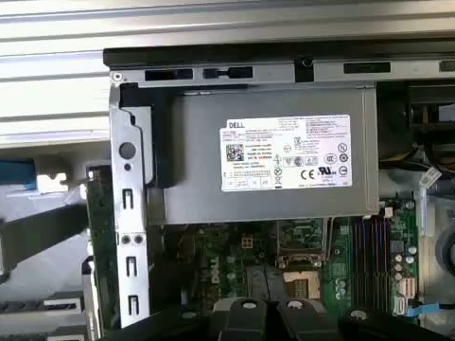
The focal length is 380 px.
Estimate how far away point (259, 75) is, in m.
0.210
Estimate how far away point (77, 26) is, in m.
0.370
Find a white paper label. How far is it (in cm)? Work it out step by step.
Position in the image: (285, 152)
Edge pixels: (221, 156), (350, 150)
Size in the image = sqrt((350 - 221)^2 + (156 - 150)^2) = 129 px
True size: about 7.7 cm
Depth = focal length * true size / size in the image = 380 * 7.7 / 129 = 22.7 cm
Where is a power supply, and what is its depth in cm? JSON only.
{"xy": [195, 163], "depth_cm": 22.2}
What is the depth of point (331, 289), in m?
0.372
